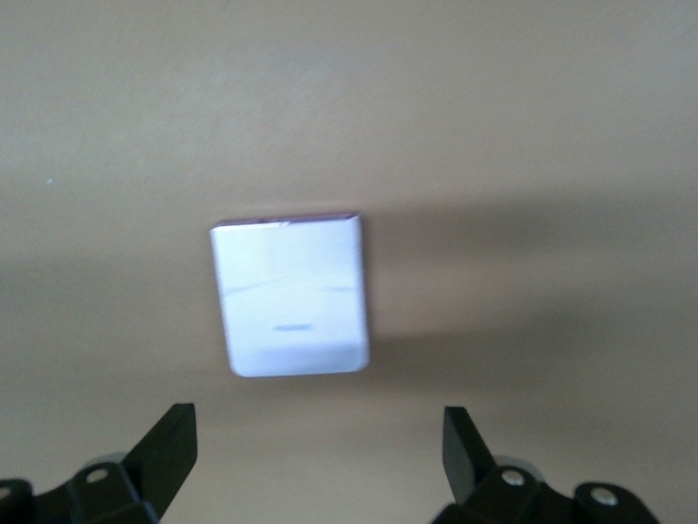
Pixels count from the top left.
Relative to my fingers, the phone seen at (x=289, y=273) is on my left.
The along-axis distance from the fingertips to the phone seen at (x=289, y=273) works out to 5.7 cm.
Aligning the fingers with the phone seen at (x=289, y=273), as seen in the wrist camera, takes a vertical move of 4.9 cm up.
